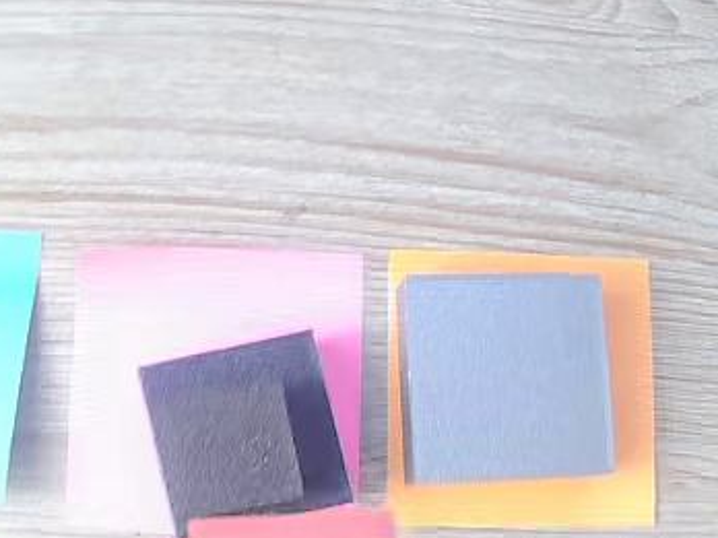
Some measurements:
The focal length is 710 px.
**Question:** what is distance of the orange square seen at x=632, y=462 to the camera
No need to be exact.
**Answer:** Its depth is about 0.31m.

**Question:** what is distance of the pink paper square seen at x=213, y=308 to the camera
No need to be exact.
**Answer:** Its depth is about 0.30m.

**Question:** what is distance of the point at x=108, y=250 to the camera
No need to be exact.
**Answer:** Its depth is about 0.31m.

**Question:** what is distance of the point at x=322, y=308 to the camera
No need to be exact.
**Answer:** Its depth is about 0.31m.

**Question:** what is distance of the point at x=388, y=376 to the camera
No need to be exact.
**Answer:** Its depth is about 0.31m.

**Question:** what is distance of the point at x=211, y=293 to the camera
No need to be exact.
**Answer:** Its depth is about 0.30m.

